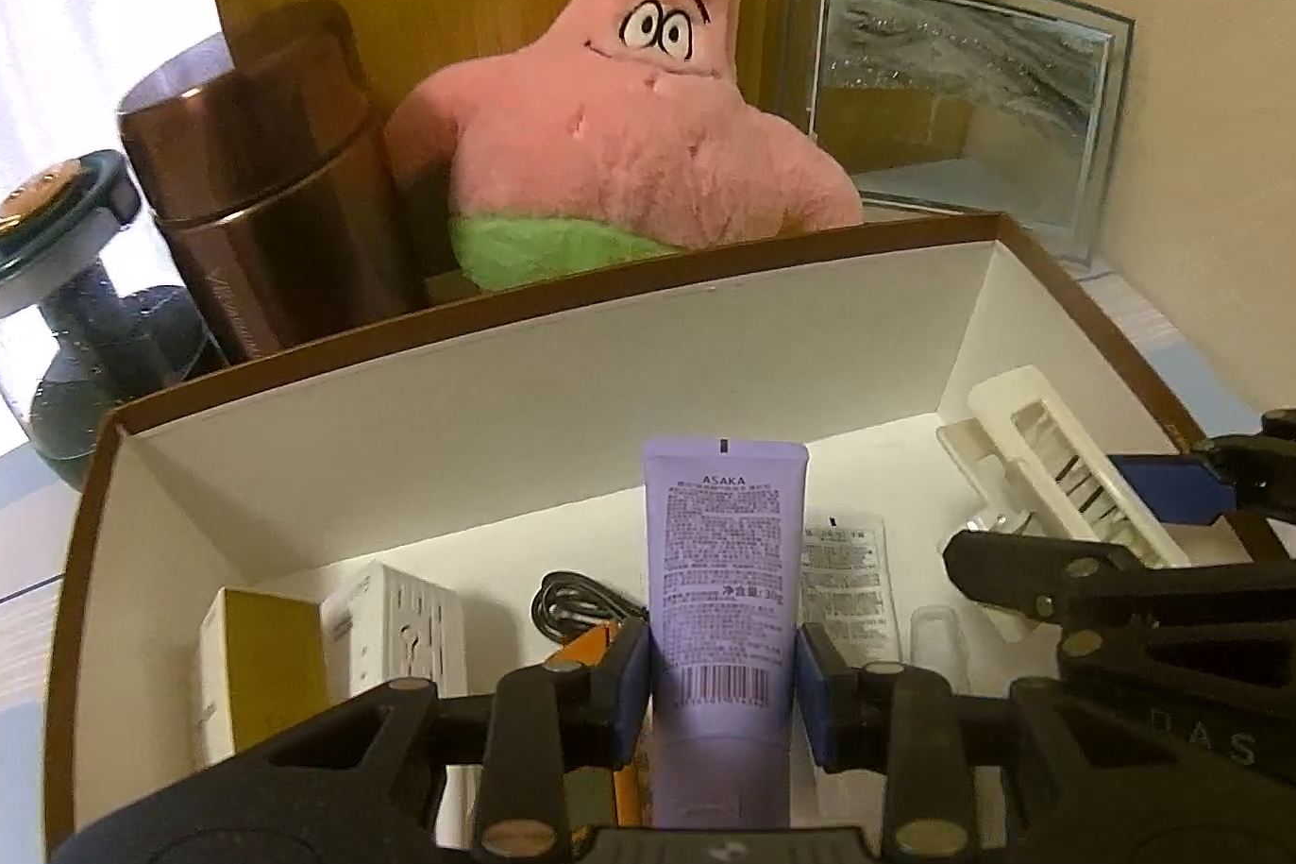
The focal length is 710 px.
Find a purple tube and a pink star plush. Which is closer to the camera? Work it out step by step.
Purple tube: at (722, 502), depth: about 16.5 cm
Pink star plush: at (616, 119), depth: about 26.3 cm
Compare the depths: 16.5 < 26.3
Closer to the camera: purple tube
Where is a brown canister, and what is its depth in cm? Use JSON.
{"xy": [255, 141], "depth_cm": 19.7}
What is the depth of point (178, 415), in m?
0.184
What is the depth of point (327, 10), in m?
0.204
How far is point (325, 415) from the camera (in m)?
0.208
